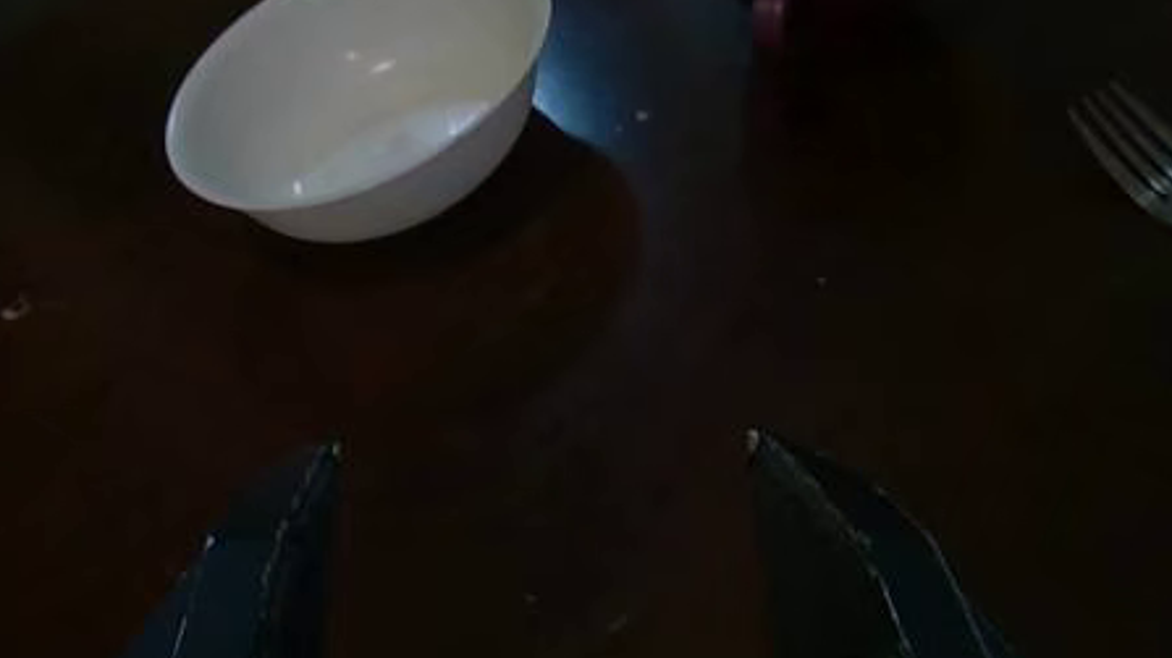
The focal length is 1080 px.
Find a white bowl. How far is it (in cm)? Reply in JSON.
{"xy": [365, 98], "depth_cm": 44.1}
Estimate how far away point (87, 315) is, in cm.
42.6
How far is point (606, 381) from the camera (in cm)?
32.4
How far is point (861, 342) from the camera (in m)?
0.30
